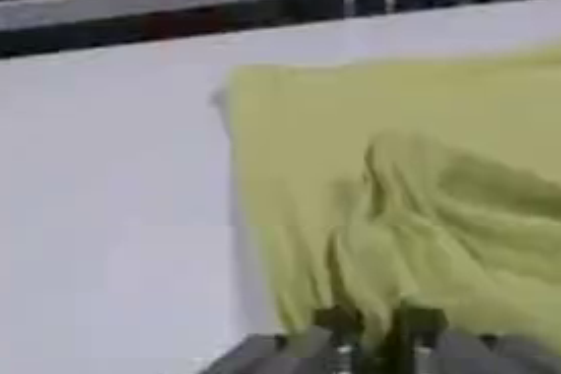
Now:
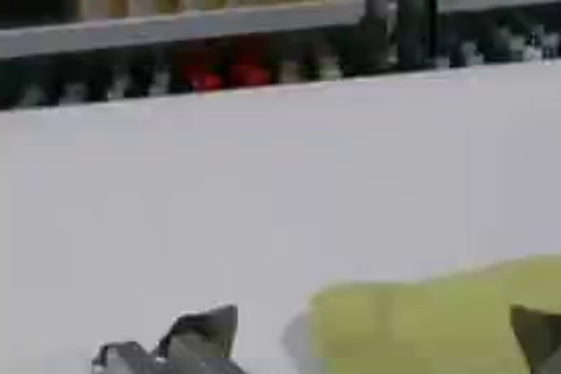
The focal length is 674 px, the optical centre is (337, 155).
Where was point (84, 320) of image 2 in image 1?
out of view
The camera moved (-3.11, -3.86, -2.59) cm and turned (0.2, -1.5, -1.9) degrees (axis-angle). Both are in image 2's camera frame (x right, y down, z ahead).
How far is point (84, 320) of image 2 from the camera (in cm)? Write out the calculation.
Match in image 1: out of view, so can't triangulate
Depth by eye ≈ 31.5 cm
